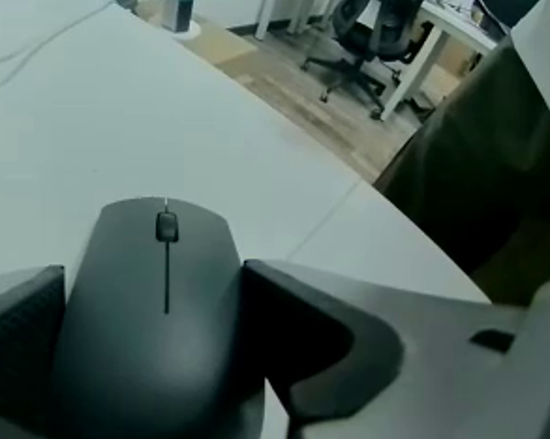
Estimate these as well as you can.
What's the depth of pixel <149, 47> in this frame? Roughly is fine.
20 cm
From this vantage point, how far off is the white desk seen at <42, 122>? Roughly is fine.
12 cm
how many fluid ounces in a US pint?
There are 16 US fluid ounces in a US pint.
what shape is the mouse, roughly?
Elongated with rounded edges
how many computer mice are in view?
Just one
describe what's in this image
A dark computer mouse sits on a white desk between the gripper's fingers, with an office chair and another desk in the background.
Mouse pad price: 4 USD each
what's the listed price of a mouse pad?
4 USD
